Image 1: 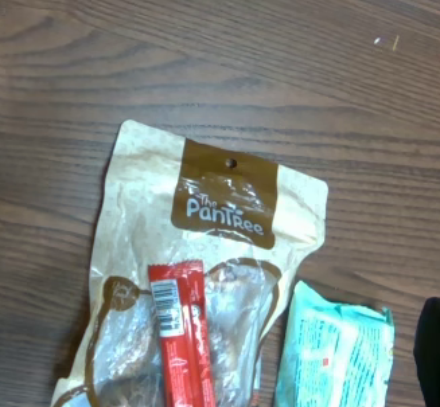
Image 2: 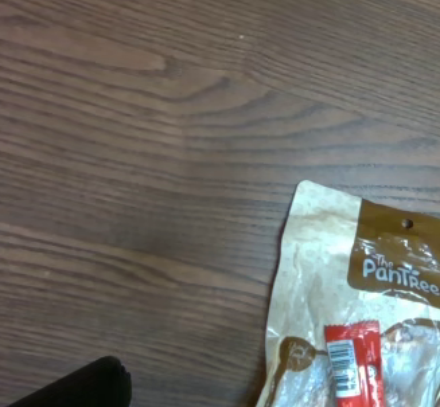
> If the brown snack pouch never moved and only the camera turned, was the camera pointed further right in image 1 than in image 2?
yes
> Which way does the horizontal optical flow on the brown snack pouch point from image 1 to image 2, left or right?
right
